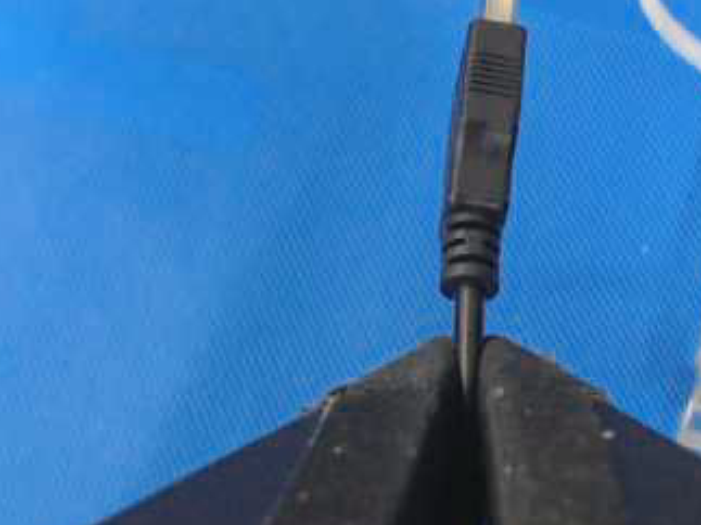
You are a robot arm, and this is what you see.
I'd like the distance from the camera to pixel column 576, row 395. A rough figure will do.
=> 12 cm
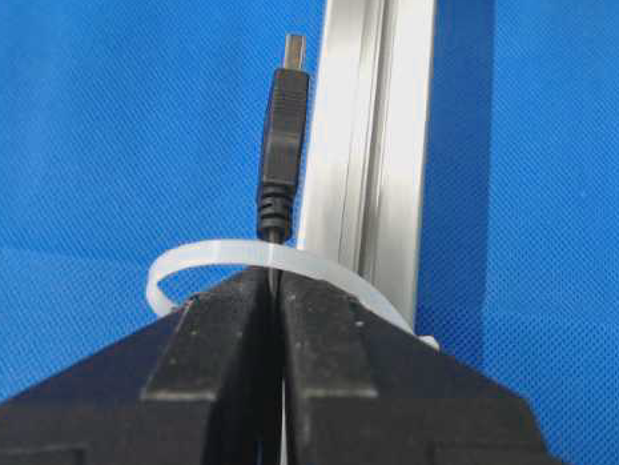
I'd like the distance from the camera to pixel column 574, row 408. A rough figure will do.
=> 22 cm
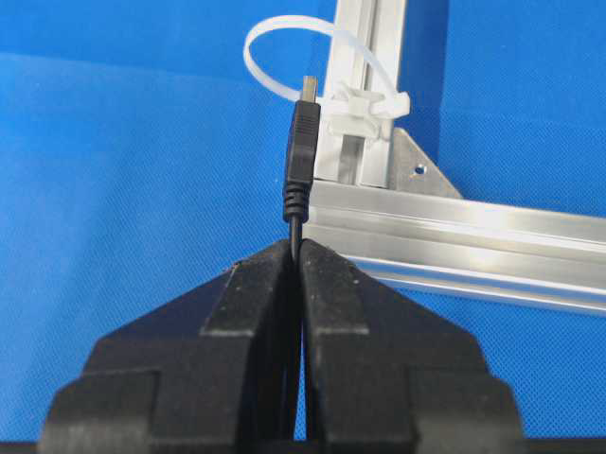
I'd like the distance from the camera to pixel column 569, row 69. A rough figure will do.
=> 29 cm
